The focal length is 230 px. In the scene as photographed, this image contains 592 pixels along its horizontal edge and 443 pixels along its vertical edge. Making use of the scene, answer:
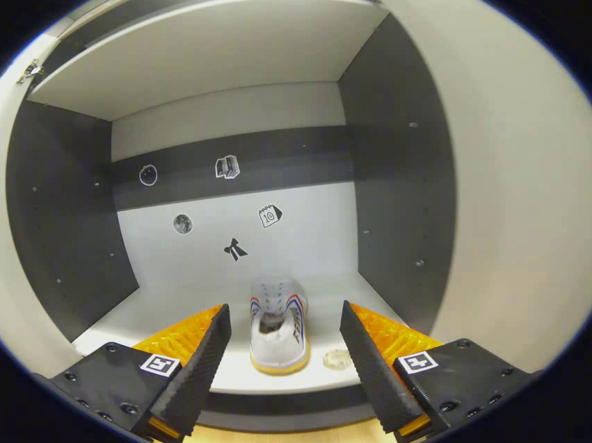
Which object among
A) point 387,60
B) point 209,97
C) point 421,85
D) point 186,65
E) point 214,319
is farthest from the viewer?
point 209,97

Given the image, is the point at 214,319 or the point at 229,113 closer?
the point at 214,319

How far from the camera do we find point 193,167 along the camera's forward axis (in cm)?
36.7

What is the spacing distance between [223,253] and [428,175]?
37.0 cm

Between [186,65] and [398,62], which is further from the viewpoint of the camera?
[186,65]

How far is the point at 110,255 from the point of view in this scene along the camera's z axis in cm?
32.5

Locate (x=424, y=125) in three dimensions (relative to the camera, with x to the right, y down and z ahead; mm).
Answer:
(121, -100, 162)

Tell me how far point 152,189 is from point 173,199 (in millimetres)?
56

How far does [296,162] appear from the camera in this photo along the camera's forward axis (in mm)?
386

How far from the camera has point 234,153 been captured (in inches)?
14.63

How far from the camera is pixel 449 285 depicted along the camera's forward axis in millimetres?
154

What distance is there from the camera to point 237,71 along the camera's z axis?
287 millimetres

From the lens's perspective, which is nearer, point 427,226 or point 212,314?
point 212,314

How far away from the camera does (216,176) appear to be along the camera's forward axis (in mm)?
376

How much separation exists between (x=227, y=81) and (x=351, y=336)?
1.484ft

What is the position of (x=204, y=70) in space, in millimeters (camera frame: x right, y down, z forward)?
(-148, -284, 260)

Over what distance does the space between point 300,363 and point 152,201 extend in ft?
1.333

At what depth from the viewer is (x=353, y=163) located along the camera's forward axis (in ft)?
1.281

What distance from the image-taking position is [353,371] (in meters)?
0.178

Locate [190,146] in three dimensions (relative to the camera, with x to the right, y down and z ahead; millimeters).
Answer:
(-196, -161, 359)

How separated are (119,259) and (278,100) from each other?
19.49 inches

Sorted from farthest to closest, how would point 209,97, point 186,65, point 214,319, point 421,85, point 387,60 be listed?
point 209,97
point 186,65
point 387,60
point 421,85
point 214,319

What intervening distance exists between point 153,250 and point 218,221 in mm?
170
